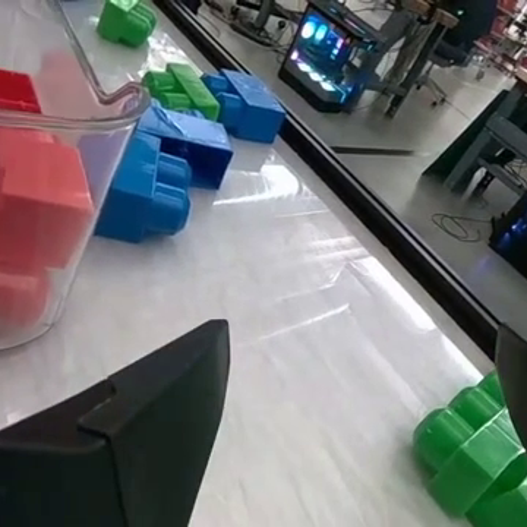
Pulled directly away from the camera, would the green block at (122,31) lead the way ahead of the blue block at (148,204)? -> yes
If the green block at (122,31) were moved to exactly where the blue block at (148,204) is, would it look bigger in the photo? -> yes
Using clock directions with 12 straight ahead, is the green block at (122,31) nearer 9 o'clock or 3 o'clock for someone behind the camera facing the same way? -> 9 o'clock
